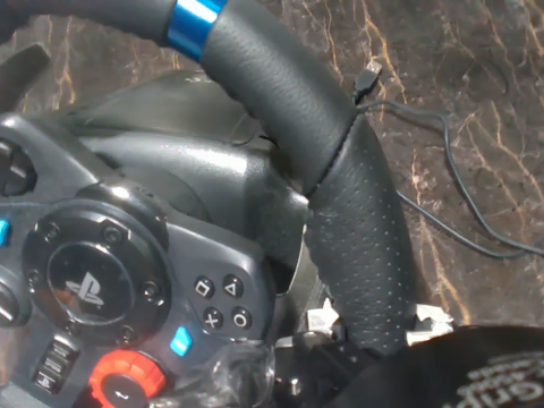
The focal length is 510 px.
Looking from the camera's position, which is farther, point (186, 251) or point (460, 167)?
point (460, 167)

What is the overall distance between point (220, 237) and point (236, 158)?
69mm

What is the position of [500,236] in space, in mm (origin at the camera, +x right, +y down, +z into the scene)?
(168, 24, 375)

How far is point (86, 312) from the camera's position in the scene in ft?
0.72

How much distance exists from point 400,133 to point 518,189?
0.333 feet

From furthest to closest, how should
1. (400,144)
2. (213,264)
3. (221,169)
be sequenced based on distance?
(400,144) > (221,169) > (213,264)

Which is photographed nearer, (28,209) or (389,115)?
(28,209)

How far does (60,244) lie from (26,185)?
0.03m

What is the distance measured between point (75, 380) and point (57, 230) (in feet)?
0.26

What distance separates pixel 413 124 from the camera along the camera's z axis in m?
0.43

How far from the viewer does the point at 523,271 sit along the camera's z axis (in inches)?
14.23

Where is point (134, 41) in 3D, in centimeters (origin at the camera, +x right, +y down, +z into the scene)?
(-13.8, -16.4, 52.3)

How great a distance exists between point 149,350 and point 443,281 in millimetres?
230

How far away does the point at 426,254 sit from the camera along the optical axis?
38.0cm

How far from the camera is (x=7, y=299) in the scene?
22.7 centimetres

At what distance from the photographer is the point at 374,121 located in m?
0.44

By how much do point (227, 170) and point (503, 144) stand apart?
256mm

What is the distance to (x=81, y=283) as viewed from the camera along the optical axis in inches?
8.33

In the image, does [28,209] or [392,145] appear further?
[392,145]

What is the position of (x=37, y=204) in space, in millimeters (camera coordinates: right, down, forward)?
(-94, 0, 210)

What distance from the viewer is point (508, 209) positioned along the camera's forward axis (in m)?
0.38

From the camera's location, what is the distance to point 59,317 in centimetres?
22.5

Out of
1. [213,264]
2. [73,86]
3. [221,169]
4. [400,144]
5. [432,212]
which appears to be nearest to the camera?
[213,264]
